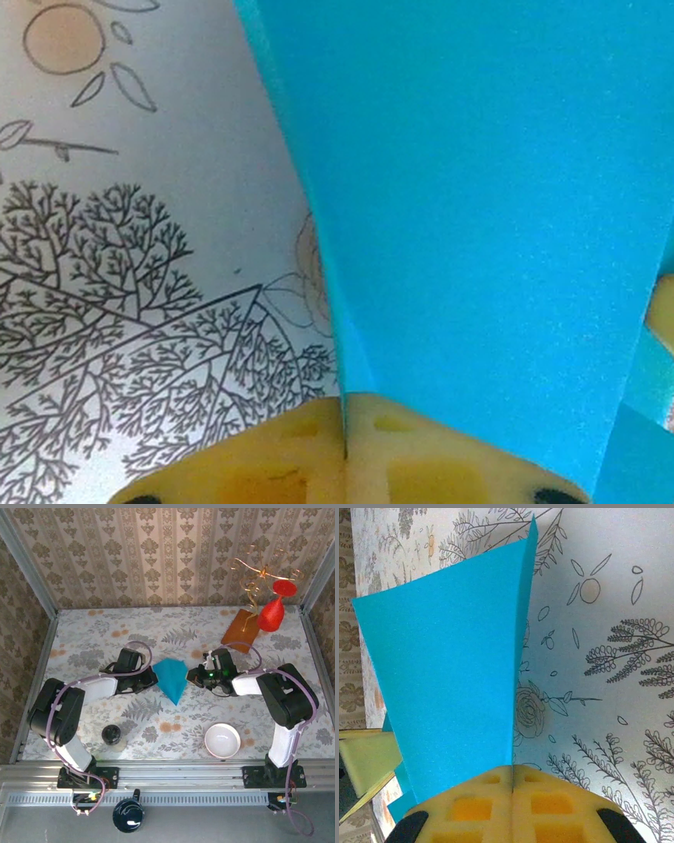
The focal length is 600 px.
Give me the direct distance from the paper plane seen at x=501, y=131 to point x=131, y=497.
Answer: 3.5 inches
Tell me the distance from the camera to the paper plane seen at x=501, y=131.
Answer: 4.5 inches
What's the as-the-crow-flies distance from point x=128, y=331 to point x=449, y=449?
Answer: 2.5 inches
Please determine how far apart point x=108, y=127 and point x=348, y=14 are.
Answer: 1.9 inches
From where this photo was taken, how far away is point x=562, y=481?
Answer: 2.7 inches
